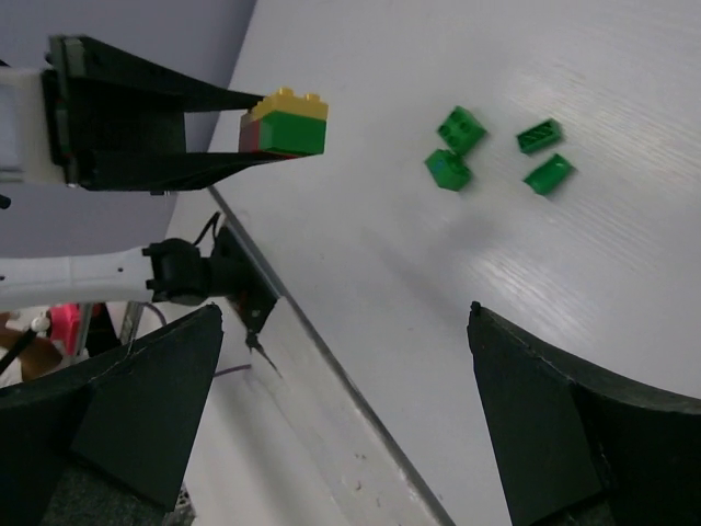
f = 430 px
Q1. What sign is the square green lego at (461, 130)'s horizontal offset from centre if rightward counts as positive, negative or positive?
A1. positive

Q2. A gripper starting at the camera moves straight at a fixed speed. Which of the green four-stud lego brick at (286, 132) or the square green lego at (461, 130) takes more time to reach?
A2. the square green lego

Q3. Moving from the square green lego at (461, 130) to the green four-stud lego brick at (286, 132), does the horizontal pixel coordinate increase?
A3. no

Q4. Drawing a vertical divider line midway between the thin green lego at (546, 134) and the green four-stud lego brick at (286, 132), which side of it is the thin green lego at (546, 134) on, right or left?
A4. right

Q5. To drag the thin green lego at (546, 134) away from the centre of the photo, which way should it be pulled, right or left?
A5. right

